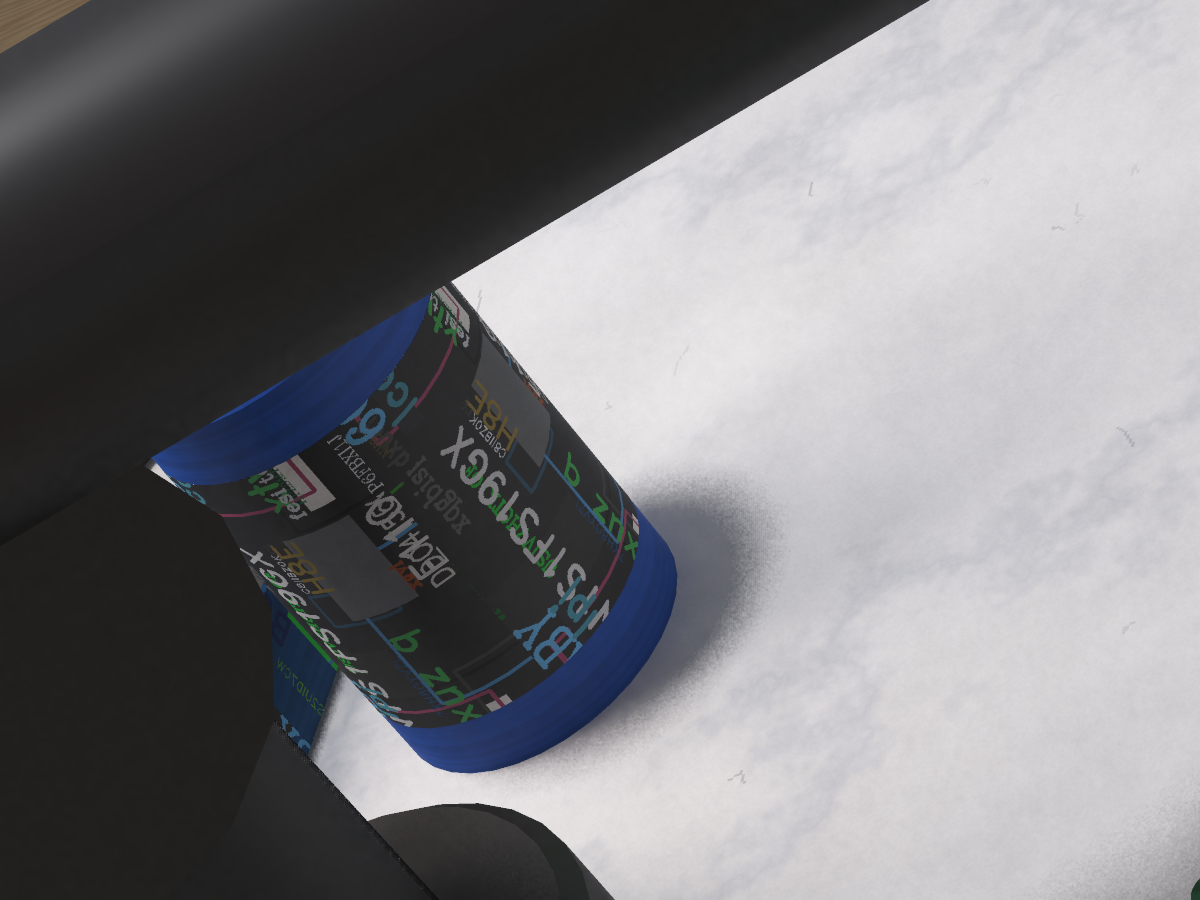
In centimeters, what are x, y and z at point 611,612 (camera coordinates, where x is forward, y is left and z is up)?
(102.7, -0.2, -3.3)

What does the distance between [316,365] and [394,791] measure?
118 mm

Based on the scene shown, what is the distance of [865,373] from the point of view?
3.482ft

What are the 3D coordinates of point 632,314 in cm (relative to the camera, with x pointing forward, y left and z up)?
(112.8, -0.7, 3.0)

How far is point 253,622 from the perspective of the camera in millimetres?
862

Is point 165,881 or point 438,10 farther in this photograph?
point 165,881

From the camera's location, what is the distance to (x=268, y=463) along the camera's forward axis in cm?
98.6

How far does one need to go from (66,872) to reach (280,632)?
0.229 meters

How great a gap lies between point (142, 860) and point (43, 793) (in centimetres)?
2.4

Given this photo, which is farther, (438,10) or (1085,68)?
(1085,68)

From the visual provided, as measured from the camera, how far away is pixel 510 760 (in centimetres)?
103.5

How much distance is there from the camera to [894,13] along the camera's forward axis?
0.806 metres

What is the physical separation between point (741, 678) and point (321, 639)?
0.087 m

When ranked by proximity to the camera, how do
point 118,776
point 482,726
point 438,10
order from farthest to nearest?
1. point 482,726
2. point 118,776
3. point 438,10

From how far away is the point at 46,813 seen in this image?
0.851m

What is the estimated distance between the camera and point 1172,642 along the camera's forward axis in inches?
37.18

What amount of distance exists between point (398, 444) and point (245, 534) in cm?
3.9

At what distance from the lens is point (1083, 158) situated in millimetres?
1070

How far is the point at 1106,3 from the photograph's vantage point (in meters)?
1.106

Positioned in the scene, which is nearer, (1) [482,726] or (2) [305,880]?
(2) [305,880]

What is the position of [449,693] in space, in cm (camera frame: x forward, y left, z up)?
(102.4, 3.1, -4.9)

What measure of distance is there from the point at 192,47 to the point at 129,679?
0.401 feet

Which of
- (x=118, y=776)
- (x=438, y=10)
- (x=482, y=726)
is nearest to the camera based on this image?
(x=438, y=10)
